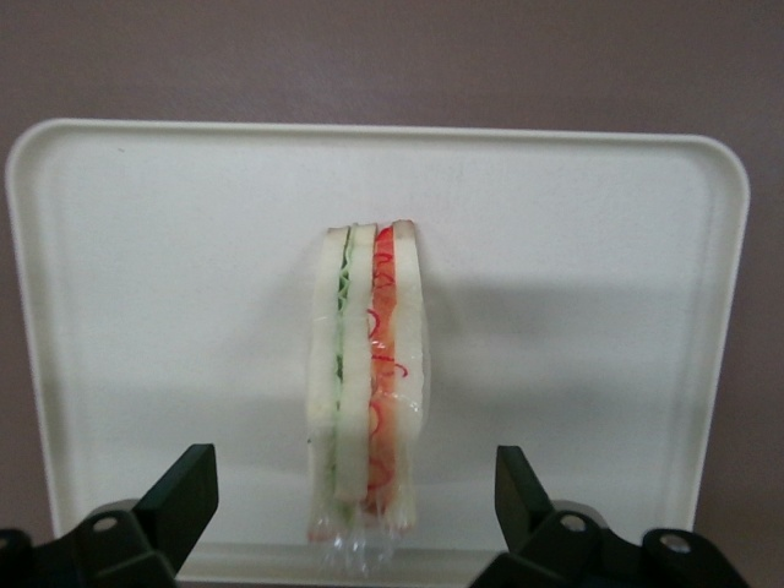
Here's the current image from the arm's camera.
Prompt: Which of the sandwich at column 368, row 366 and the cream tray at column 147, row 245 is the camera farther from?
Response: The cream tray.

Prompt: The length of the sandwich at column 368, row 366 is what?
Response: Approx. 144 millimetres.

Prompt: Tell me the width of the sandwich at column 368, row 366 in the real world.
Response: Approx. 49 millimetres.

